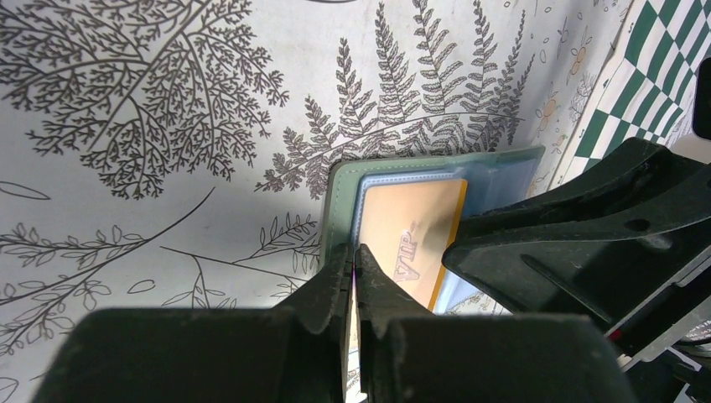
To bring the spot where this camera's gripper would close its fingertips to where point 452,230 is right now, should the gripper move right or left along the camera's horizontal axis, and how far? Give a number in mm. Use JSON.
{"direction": "right", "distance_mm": 50}

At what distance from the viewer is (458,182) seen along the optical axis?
0.574 ft

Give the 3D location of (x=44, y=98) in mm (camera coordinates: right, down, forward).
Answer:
(-65, -22, 74)

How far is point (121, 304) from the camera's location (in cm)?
10.3

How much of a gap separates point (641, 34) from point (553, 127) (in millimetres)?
112

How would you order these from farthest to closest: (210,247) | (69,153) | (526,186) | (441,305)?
(526,186) > (441,305) > (210,247) > (69,153)

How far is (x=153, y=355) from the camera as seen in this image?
0.031 metres

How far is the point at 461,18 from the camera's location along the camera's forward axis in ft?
0.460

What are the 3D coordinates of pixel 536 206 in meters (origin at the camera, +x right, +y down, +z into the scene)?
(0.088, 0.000, 0.176)

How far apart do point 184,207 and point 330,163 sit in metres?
0.051

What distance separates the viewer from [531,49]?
181 millimetres

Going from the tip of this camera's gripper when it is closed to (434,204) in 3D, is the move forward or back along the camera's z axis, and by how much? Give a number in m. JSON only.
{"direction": "forward", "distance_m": 0.019}

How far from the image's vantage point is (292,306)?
82mm

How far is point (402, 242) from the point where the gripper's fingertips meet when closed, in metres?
0.027

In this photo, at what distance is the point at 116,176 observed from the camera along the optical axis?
3.46 inches

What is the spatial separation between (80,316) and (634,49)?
356 millimetres

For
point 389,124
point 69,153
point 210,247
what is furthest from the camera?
point 389,124

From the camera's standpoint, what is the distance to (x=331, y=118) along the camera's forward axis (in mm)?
122

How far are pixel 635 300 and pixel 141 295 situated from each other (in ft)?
0.618

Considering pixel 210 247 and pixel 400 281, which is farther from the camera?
pixel 400 281

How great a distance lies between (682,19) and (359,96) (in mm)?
354

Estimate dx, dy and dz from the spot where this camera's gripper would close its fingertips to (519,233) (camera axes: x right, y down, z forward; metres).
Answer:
(0.073, -0.006, 0.008)

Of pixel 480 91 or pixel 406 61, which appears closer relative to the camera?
pixel 406 61

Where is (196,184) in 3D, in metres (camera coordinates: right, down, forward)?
(-0.045, -0.006, 0.102)

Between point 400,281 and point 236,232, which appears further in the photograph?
point 400,281

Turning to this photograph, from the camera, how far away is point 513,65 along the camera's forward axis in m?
0.177

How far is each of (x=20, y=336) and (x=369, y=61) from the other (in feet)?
0.408
